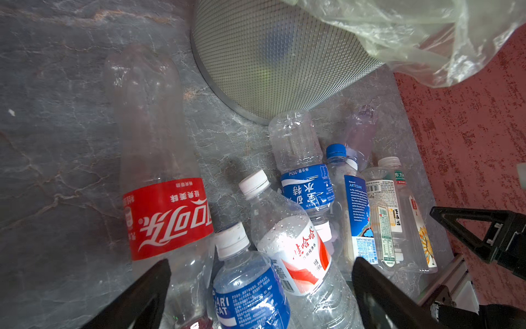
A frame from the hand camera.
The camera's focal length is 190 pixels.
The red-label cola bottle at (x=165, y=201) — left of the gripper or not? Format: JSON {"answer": true}
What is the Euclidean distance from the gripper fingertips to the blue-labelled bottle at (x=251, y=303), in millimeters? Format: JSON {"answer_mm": 74}
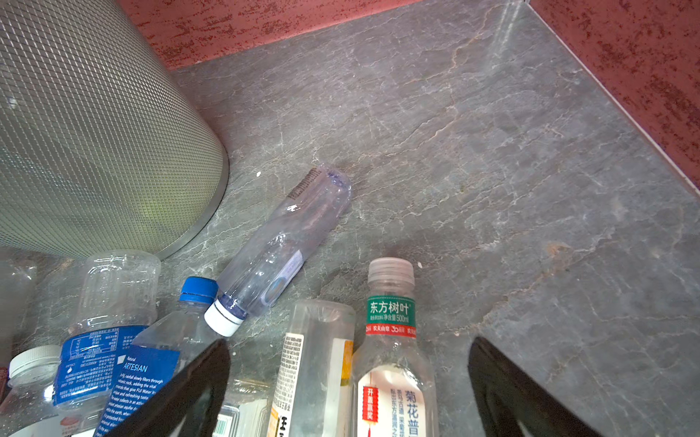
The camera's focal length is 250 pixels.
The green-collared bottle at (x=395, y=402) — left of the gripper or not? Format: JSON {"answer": false}
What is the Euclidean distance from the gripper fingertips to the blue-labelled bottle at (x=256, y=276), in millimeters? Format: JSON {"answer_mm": 149}
